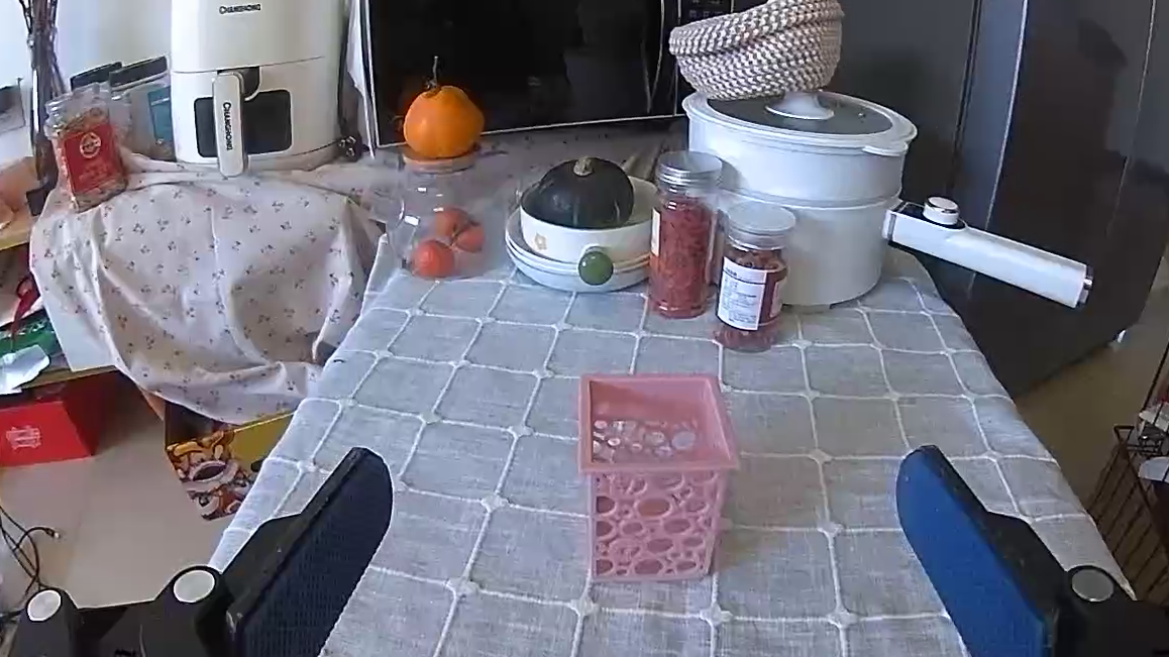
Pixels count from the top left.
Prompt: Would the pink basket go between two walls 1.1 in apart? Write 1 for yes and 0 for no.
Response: 0

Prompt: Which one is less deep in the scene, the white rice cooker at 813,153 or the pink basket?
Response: the pink basket

